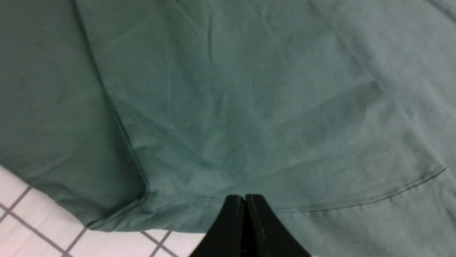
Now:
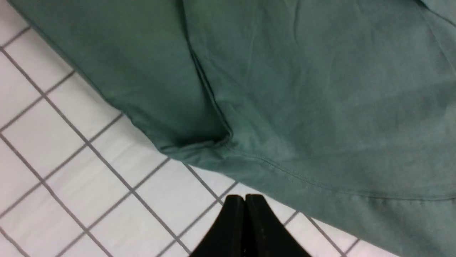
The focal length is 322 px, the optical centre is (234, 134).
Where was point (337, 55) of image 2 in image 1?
[255, 76]
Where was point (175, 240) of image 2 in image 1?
out of view
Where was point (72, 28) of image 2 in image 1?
out of view
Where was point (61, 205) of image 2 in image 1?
out of view
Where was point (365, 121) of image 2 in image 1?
[293, 136]
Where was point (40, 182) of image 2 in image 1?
out of view
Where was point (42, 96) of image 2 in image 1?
out of view
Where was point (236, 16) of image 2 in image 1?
[146, 50]
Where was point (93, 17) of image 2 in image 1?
out of view
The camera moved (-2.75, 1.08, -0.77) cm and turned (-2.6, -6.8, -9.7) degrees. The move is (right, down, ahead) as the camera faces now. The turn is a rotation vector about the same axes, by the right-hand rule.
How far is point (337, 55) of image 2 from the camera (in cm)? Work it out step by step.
In image 1: (255, 76)
Lens distortion: small
With the camera's turn undone = (255, 76) rotated by (2.6, 6.8, 9.7) degrees = (305, 68)
Disparity in x = 305 - 337 = -32 px
Pixels from centre = 305 - 234 = 71 px
Depth = (focal length * move right - pixels from centre * move ahead) / disparity = (322 * (-2.75) - 71 * (-0.77)) / (-32) = (-885.5 - (-54.67)) / (-32) = -830.83 / (-32) = 26.0 cm
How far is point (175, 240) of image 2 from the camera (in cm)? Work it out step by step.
In image 1: out of view, so can't triangulate
Depth by eye ≈ 24.0 cm
